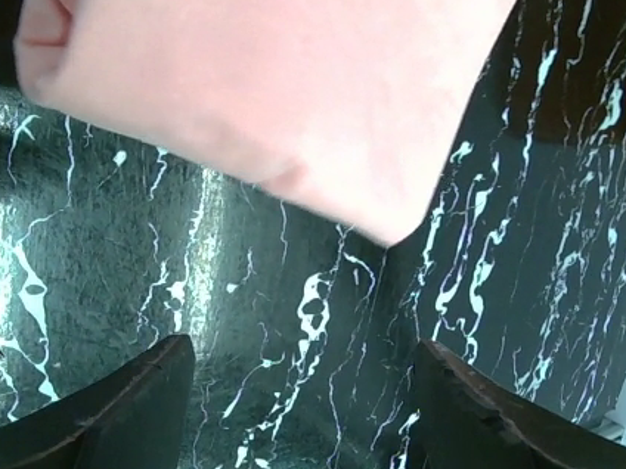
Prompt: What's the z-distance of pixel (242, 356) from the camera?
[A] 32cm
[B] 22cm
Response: [A] 32cm

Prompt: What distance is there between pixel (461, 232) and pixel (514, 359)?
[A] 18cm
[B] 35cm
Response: [A] 18cm

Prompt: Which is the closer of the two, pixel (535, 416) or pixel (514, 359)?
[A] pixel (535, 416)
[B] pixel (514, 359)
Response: [A] pixel (535, 416)

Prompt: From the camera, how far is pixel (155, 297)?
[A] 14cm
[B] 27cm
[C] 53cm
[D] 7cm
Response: [B] 27cm

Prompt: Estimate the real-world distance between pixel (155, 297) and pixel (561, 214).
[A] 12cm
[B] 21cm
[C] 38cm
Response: [C] 38cm

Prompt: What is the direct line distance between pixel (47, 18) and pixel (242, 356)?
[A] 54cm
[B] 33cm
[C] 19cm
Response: [C] 19cm

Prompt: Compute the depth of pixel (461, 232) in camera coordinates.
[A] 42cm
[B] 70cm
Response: [A] 42cm

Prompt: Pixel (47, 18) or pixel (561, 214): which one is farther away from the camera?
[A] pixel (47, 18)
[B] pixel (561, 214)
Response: [B] pixel (561, 214)

